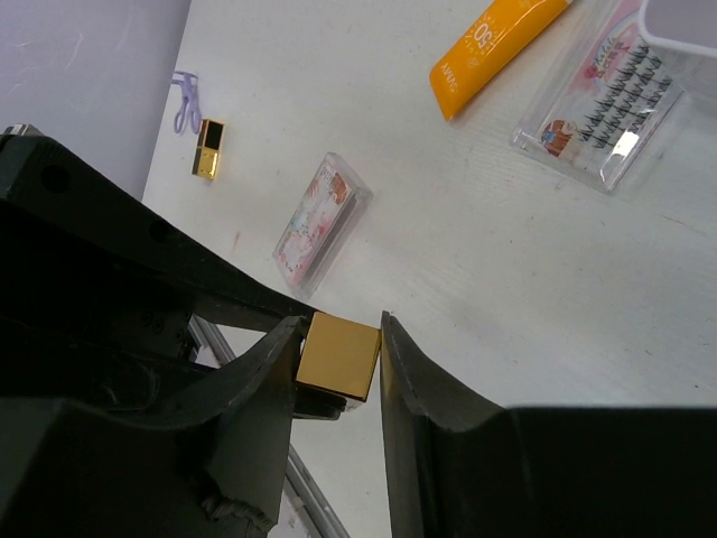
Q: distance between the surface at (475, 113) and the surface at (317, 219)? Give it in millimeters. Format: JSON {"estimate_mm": 154}
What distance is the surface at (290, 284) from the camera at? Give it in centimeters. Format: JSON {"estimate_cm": 39.5}
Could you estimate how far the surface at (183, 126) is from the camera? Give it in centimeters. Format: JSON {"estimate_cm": 68.3}
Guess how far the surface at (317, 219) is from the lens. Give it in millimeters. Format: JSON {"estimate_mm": 373}
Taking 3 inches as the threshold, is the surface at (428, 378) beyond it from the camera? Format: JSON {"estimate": true}
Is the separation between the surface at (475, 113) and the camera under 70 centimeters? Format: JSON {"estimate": true}
